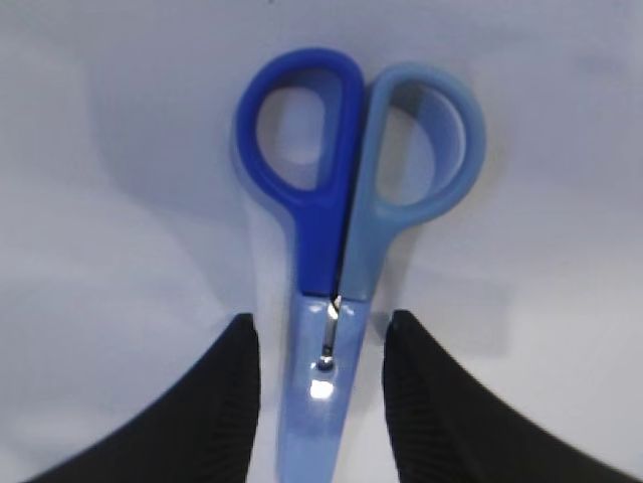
Q: Taking 74 mm as the threshold, is the blue scissors located at (342, 253) beyond it from the camera? Format: JSON
A: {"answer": true}
Q: Estimate the distance from the camera to the surface at (177, 347). (Unit: mm) Format: JSON
A: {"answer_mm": 131}
Q: How far does the surface at (511, 72) lie from the point of view of this shot (mm)? Format: JSON
A: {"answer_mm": 108}
Q: dist the surface at (376, 262) to the blue scissors located at (342, 253) (mm)? Format: JSON
A: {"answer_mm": 8}
Q: depth of the surface at (599, 350)
(Unit: mm) Format: JSON
A: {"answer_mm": 131}
